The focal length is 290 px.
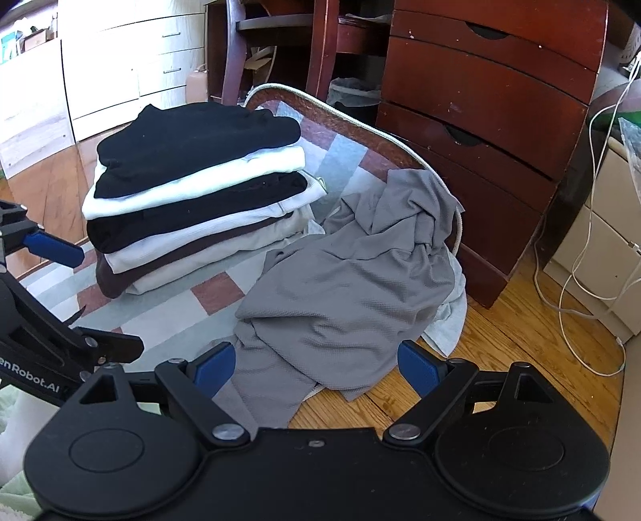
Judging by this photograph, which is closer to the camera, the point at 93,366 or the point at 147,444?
the point at 147,444

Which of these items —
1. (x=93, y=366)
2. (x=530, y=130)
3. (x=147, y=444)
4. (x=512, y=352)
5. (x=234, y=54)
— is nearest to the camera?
(x=147, y=444)

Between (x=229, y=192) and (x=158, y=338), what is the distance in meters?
0.238

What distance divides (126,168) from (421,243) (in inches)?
16.94

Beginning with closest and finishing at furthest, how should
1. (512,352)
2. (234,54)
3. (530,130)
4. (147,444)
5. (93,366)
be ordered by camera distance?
(147,444)
(93,366)
(530,130)
(512,352)
(234,54)

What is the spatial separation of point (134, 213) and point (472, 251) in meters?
0.536

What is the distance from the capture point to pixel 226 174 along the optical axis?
14.72 inches

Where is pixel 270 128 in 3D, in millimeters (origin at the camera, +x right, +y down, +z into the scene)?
(-60, -215, 384)

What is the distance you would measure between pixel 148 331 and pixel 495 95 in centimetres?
62.4

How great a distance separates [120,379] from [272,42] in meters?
0.832

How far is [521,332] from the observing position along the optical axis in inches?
17.85

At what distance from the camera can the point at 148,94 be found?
1155 mm

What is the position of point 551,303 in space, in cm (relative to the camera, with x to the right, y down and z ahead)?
(54.7, 5.8, 51.2)

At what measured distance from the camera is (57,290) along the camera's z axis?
41.9 centimetres

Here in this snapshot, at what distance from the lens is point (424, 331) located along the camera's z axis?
0.427 m

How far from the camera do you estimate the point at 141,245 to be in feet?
1.205

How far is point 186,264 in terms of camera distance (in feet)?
1.501

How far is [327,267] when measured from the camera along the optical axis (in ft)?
1.397

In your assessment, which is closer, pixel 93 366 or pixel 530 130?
pixel 93 366

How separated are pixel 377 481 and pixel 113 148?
49.7 cm

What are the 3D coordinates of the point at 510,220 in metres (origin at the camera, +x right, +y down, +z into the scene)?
(0.313, -0.092, 0.385)

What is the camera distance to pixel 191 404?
6.3 cm

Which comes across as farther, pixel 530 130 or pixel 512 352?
pixel 512 352
